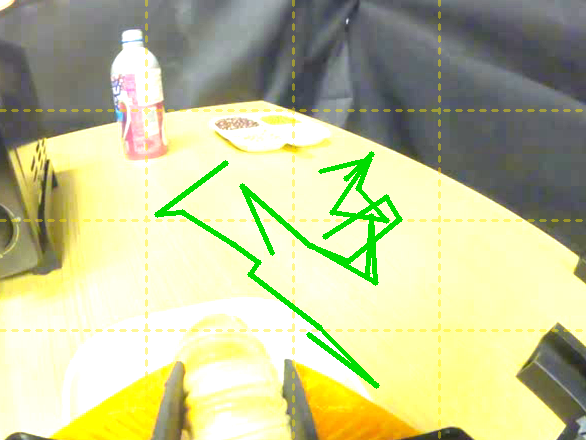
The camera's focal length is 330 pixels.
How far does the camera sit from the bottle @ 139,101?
35.0 centimetres

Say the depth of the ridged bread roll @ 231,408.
10.0 centimetres

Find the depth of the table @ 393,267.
24.3 centimetres

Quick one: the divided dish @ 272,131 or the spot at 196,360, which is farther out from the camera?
The divided dish @ 272,131

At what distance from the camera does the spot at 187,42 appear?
56.0 centimetres

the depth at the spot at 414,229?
28.7 centimetres

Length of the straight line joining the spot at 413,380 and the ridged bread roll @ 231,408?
11.4 centimetres

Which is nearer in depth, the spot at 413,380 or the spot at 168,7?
The spot at 413,380

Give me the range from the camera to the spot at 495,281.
23.4 centimetres

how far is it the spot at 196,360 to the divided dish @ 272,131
39.5 centimetres

